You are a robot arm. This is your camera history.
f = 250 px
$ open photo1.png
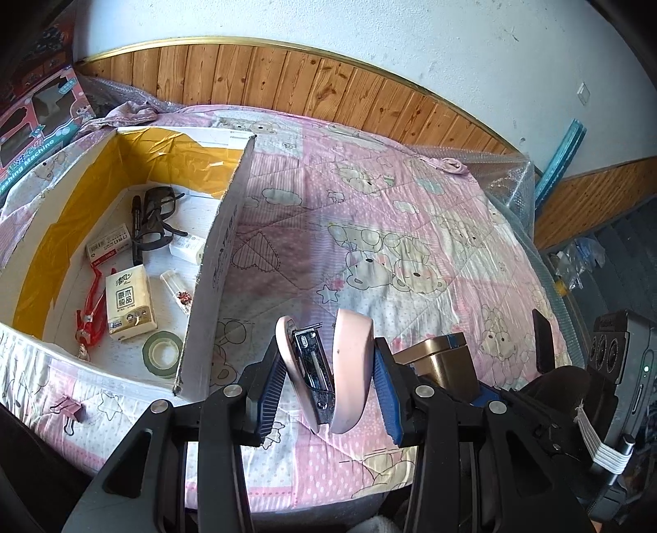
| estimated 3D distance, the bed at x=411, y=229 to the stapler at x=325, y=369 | 0.414 m. |
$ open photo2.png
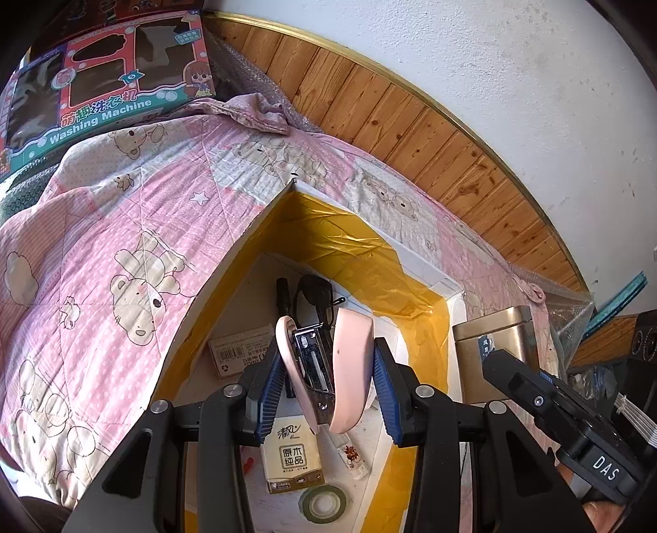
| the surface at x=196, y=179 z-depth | 0.325 m. |
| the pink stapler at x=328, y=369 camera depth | 0.105 m. |
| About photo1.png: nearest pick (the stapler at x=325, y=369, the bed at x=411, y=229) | The stapler. |
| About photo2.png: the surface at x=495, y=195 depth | 0.549 m. |
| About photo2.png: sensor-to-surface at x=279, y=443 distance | 0.185 m. |
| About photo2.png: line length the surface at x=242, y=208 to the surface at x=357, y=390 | 0.310 m. |
